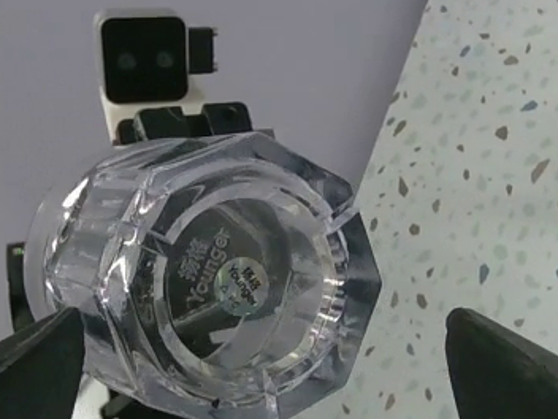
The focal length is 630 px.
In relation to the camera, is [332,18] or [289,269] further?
[332,18]

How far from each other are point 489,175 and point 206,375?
23.76 inches

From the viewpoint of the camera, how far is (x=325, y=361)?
0.470 ft

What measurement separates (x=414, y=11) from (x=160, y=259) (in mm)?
861

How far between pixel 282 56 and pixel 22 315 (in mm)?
589

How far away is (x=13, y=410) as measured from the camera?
0.108 meters

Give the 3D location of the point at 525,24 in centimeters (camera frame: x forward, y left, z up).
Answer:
(71.4, -27.7, 20.7)

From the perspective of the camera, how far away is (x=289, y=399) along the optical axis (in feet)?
0.455

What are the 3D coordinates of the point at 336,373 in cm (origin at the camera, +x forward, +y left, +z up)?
(14.4, -1.4, -3.9)

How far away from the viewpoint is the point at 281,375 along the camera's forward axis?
0.459ft

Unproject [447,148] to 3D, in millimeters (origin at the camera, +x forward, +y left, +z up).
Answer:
(749, -200, 72)

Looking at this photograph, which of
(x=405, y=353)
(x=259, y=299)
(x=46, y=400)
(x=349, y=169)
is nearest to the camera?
(x=46, y=400)

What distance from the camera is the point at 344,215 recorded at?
0.479 ft

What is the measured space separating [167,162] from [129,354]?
4.4cm

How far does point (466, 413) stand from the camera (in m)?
0.131

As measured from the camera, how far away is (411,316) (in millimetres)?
707

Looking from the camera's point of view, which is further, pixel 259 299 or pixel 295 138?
pixel 295 138

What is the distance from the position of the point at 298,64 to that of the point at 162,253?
0.729 meters

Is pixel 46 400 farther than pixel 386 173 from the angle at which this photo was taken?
No

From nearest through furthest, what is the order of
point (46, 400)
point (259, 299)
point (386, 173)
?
point (46, 400) → point (259, 299) → point (386, 173)

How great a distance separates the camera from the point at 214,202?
0.457 ft

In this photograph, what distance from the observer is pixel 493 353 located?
11.5 cm

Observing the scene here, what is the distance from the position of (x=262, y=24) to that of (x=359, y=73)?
0.161 metres
